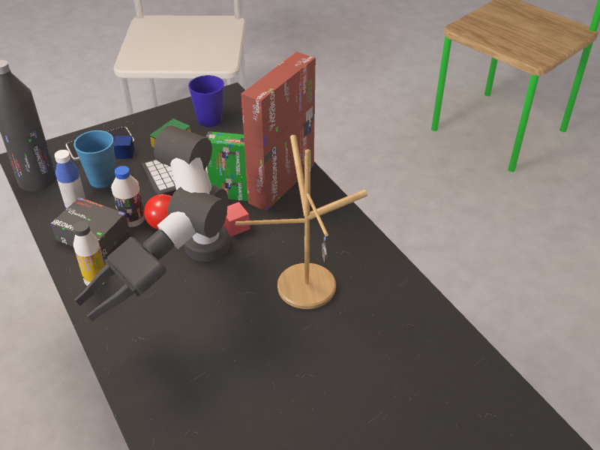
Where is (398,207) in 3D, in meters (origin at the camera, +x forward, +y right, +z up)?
(2.682, 0.365, 0.065)

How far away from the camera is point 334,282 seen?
146.1cm

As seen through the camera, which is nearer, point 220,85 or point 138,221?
point 138,221

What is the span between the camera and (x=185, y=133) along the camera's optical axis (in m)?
1.320

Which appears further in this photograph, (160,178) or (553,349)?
(553,349)

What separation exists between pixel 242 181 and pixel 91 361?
520 millimetres

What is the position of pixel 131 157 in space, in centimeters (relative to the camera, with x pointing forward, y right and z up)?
(177.7, -41.3, 16.6)

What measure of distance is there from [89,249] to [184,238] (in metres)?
0.245

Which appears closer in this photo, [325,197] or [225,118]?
[325,197]

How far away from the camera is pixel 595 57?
11.399ft

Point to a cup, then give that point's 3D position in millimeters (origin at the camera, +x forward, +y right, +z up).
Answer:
(97, 161), at (1635, -456, 143)

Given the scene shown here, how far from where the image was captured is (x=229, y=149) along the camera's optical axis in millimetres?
1570

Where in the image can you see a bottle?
(68, 178)

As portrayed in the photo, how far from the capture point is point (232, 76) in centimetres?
252.4

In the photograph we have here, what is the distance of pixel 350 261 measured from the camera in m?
1.523

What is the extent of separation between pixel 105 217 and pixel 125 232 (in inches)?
2.33

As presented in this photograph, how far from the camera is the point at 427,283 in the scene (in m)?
1.476

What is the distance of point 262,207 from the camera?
1635 millimetres

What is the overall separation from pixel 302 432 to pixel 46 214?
0.798 m
